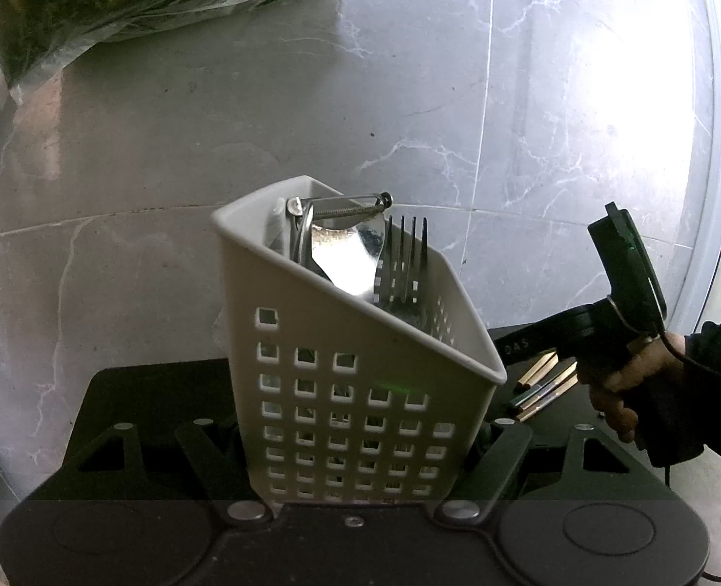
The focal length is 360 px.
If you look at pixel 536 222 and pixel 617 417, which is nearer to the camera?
pixel 617 417

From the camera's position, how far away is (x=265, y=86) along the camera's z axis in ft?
0.81

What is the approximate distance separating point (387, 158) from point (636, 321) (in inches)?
9.57

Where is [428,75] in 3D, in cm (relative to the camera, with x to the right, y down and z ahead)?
(6.6, -20.3, 28.7)

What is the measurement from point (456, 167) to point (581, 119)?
0.20 m

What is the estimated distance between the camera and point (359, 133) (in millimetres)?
290

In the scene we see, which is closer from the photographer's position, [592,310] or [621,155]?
[592,310]

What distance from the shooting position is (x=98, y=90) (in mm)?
194

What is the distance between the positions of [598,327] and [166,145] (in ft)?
1.10

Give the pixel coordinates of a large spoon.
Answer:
(344,259)

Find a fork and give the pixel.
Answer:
(406, 269)

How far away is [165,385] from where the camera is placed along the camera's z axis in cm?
28.3

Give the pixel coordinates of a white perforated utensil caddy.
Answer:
(350,380)

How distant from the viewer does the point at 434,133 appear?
1.028 ft

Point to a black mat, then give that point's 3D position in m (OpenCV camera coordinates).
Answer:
[121,396], at (-0.213, 0.090, 0.258)

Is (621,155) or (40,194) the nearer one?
(40,194)

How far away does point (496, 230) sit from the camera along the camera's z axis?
383 millimetres

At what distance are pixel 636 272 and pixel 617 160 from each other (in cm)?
32.2

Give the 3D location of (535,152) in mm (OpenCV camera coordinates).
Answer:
(201, -163, 355)

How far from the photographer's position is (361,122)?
288 millimetres

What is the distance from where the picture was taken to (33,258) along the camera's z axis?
0.22 metres
